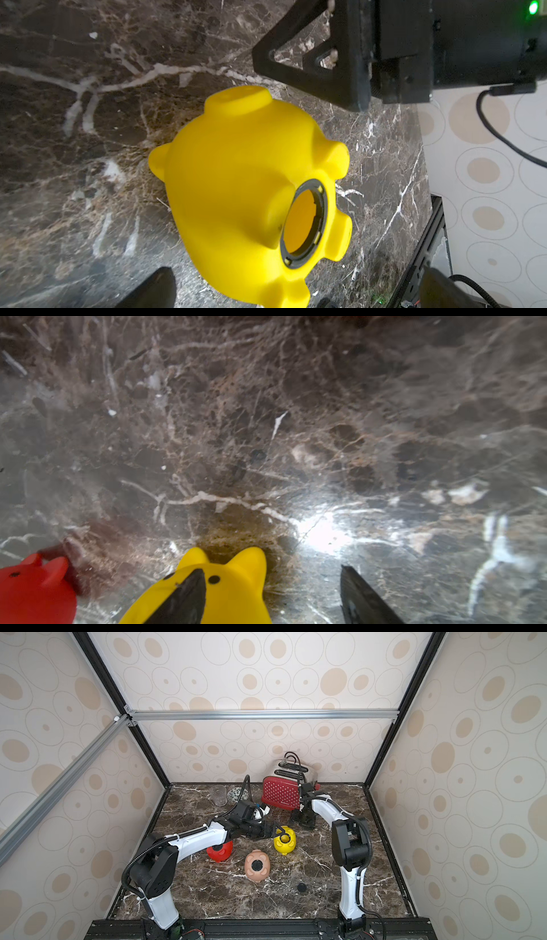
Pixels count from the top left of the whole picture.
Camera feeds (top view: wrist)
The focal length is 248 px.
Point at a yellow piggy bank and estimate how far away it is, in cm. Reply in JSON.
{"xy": [236, 187], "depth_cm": 10.7}
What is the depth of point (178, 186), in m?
0.121
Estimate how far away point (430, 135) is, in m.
0.595
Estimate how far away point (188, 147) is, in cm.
12.1
